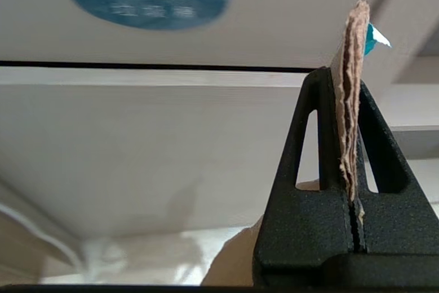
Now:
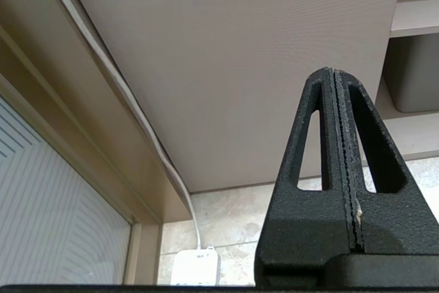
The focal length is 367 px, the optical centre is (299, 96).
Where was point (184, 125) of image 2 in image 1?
[73, 196]
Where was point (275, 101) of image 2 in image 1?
[200, 182]
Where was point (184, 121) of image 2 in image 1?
[73, 192]
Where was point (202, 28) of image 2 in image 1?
[100, 119]
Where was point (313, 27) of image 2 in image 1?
[261, 126]
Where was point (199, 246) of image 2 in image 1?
out of view
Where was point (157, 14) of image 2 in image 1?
[24, 102]
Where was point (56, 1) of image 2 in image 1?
out of view
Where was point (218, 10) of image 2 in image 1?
[126, 104]
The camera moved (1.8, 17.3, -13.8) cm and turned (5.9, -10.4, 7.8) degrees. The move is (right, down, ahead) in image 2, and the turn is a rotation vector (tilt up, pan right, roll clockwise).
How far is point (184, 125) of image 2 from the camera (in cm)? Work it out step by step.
In image 1: (73, 196)
Lens distortion: small
With the camera's turn undone = (73, 196) rotated by (-5.9, 10.4, -7.8) degrees = (167, 252)
Disparity in y = 252 - 125 = 127 px
Pixels from centre = 252 - 96 = 156 px
Depth = (focal length × move down - pixels from centre × move ahead) / disparity = (367 × 17.3 - 156 × (-13.8)) / 127 = (6349.1 - (-2152.8)) / 127 = 8501.9 / 127 = 66.9 cm
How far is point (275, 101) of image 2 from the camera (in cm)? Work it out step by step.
In image 1: (200, 182)
Lens distortion: small
With the camera's turn undone = (200, 182) rotated by (-5.9, 10.4, -7.8) degrees = (282, 228)
Disparity in y = 228 - 101 = 127 px
Pixels from centre = 228 - 96 = 132 px
Depth = (focal length × move down - pixels from centre × move ahead) / disparity = (367 × 17.3 - 132 × (-13.8)) / 127 = (6349.1 - (-1821.6)) / 127 = 8170.7 / 127 = 64.3 cm
